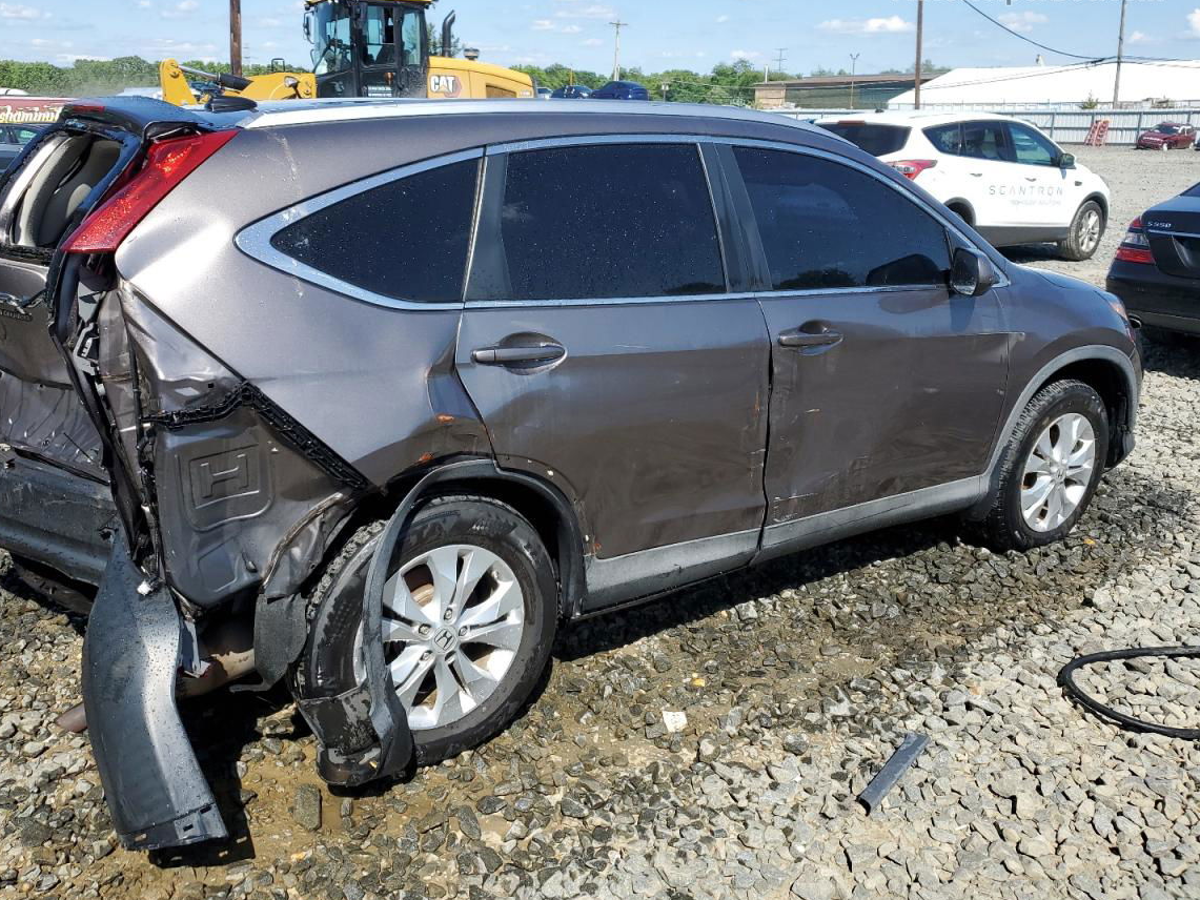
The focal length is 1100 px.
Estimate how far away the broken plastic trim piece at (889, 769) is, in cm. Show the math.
Edges: (922, 734), (863, 808)
Real size ≈ 27.8 cm
Apparent size = √((922 − 863)² + (808 − 734)²) = 95 px
Depth = focal length × real size / apparent size = 1100 × 27.8 / 95 = 321.9 cm
